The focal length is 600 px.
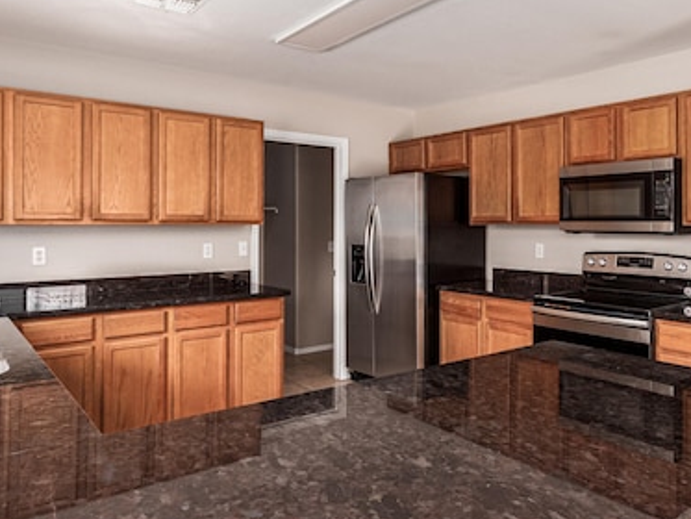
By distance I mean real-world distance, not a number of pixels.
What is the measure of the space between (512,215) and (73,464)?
357 cm

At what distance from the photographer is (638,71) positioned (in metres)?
3.65

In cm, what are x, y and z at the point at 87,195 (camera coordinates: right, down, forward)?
(-148, -38, 364)

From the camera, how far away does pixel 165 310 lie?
3.58m

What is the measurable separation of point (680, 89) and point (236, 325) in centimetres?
311

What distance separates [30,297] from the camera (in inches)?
142

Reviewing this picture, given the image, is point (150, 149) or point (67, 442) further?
point (150, 149)

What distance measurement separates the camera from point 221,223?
4175 mm

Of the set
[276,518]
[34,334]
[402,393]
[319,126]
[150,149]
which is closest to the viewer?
[276,518]

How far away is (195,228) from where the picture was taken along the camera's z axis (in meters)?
4.33

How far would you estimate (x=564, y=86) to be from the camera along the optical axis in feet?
13.6

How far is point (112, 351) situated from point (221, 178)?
1293 mm

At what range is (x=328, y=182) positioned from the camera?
19.9 ft

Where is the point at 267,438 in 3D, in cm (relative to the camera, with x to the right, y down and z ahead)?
(-14, 33, 115)

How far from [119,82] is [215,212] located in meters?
1.04

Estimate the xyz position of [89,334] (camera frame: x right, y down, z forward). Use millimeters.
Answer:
(-1333, 389, 3355)

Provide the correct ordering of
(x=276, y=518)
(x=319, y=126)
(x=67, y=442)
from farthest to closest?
(x=319, y=126)
(x=67, y=442)
(x=276, y=518)

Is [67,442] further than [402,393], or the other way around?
[402,393]

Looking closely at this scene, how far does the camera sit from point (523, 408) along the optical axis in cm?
127

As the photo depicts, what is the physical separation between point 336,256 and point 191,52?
6.91 ft

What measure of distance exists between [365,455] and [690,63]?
3.45 m

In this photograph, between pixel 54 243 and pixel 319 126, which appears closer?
pixel 54 243

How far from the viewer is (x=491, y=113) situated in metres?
4.72
